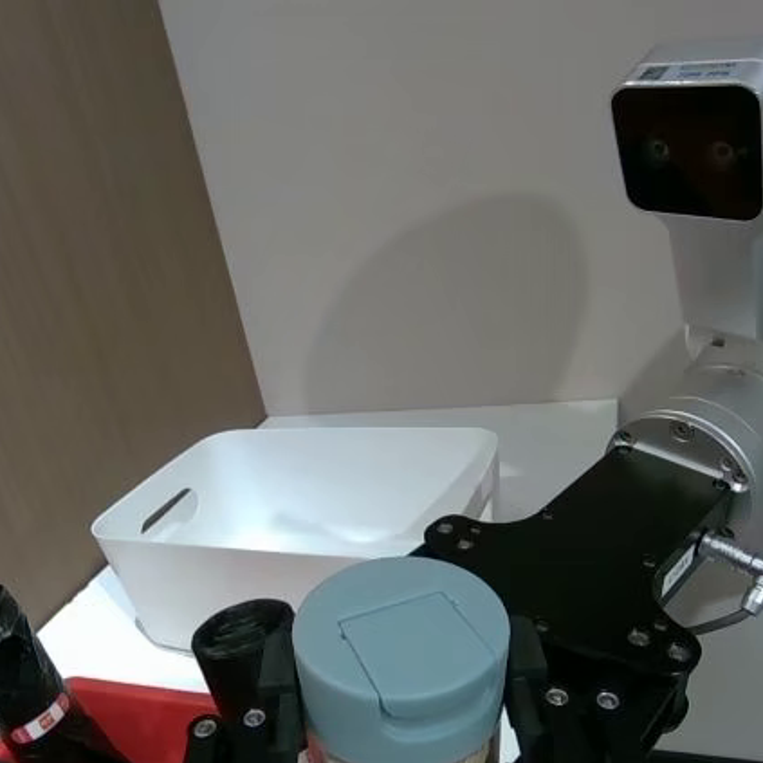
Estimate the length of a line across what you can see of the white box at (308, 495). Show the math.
True span ≈ 29.9 cm
Opposite edges: (122, 583), (449, 429)
Span in pixels = √((449 − 122)² + (583 − 429)²) = 361 px
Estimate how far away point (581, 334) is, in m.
0.853
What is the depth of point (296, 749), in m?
0.157
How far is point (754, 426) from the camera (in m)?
0.251
